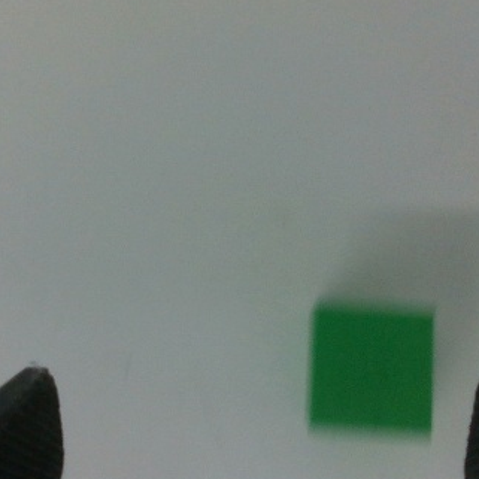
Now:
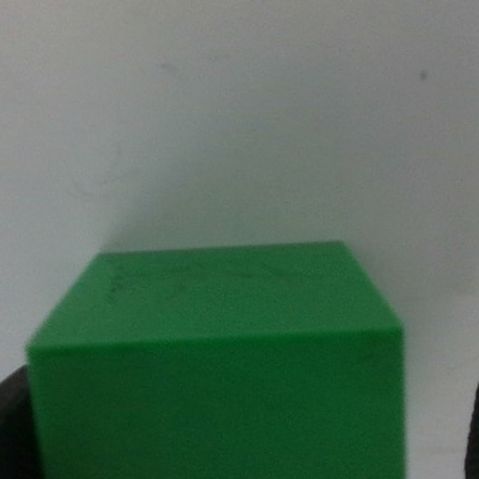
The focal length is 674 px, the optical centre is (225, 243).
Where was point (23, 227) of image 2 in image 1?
[282, 297]
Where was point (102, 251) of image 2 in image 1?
[313, 312]
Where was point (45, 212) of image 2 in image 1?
[292, 292]
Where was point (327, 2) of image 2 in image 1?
[417, 224]
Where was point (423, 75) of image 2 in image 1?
[455, 256]
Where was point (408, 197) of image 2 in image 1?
[448, 306]
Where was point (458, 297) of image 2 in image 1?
[470, 354]
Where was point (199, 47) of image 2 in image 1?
[365, 235]
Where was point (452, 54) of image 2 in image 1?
[467, 250]
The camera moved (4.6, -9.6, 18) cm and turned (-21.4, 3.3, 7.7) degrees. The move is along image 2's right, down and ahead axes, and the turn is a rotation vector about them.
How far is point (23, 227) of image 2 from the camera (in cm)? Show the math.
In image 1: (282, 297)
Lens distortion: small
Corrected for the turn = (282, 297) rotated by (21.4, -3.3, -7.7) degrees = (234, 34)
Shift in x = 234 − 23 = 211 px
Pixels from centre = 234 − 225 = 9 px
Depth = (focal length × move right − pixels from centre × move ahead) / shift = (674 × 4.6 − 9 × 18) / 211 = (3100.4 − 162) / 211 = 2938.4 / 211 = 13.9 cm
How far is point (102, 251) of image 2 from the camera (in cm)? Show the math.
In image 1: (313, 312)
Lens distortion: small
Corrected for the turn = (313, 312) rotated by (21.4, -3.3, -7.7) degrees = (267, 46)
Shift in y = 46 − 251 = -205 px
Pixels from centre = 46 − 243 = -197 px
Depth = (focal length × move down − pixels from centre × move ahead) / shift = (674 × (-9.6) − (-197) × 18) / (-205) = (-6470.4 − (-3546)) / (-205) = -2924.4 / (-205) = 14.3 cm
